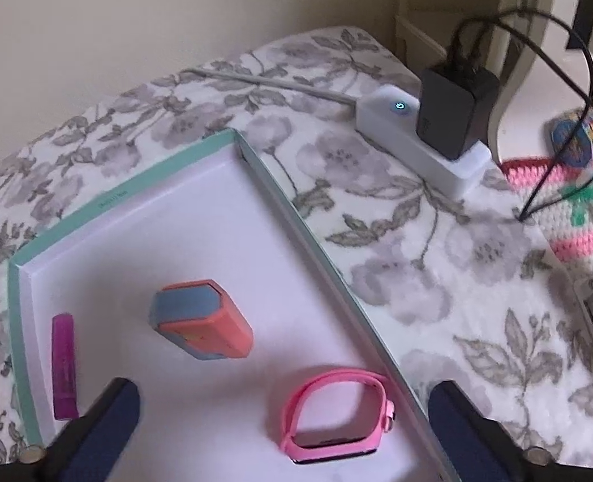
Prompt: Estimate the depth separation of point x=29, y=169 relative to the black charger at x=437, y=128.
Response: 4.2 inches

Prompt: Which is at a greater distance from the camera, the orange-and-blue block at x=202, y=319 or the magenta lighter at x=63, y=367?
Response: the magenta lighter

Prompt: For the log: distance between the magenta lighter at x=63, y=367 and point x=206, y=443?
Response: 4.7 inches

